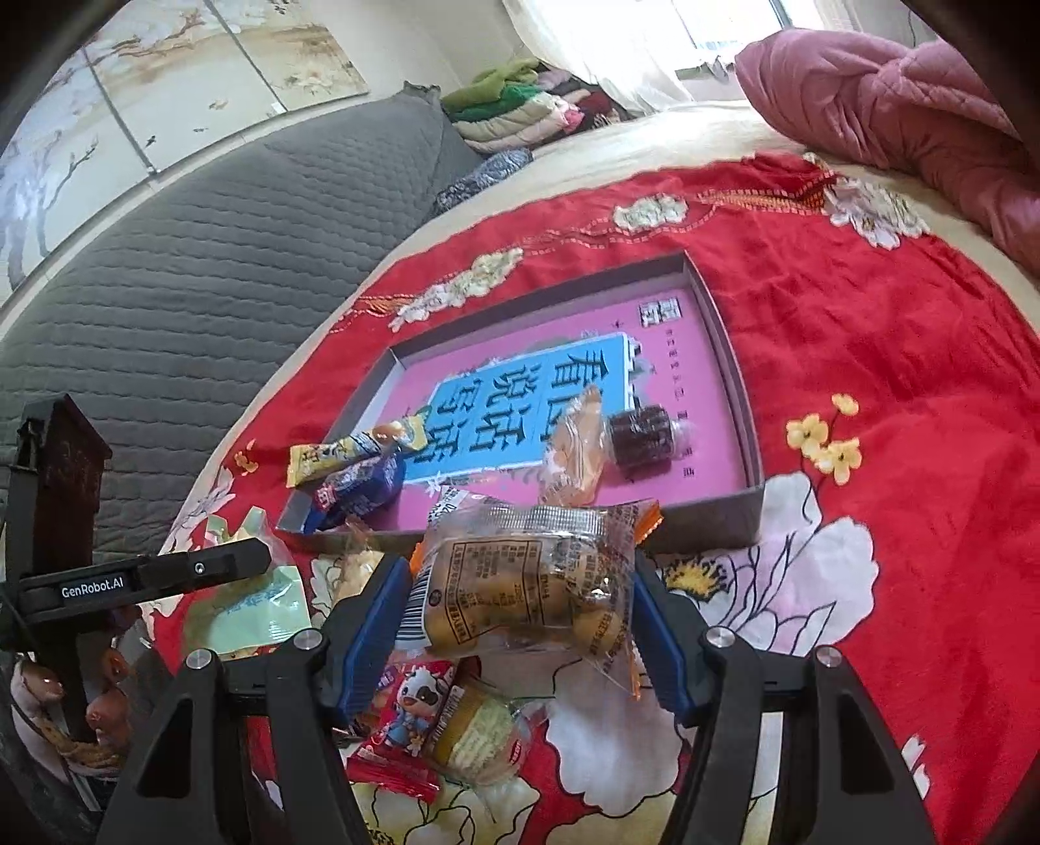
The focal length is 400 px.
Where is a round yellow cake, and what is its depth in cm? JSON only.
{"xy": [478, 732], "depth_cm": 12.1}
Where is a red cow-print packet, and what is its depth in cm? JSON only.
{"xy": [407, 712], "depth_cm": 12.9}
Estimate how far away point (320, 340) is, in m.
0.680
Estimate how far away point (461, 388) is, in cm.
32.2
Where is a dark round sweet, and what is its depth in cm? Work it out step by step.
Position in the image: (644, 436)
Endpoints: (635, 409), (647, 463)
Apparent span = sqrt((647 - 635)^2 + (463 - 409)^2) = 55 px
Real span ≈ 2.5 cm
Depth = focal length * real span / apparent span = 400 * 2.5 / 55 = 18.2 cm
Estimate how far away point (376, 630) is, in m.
0.085
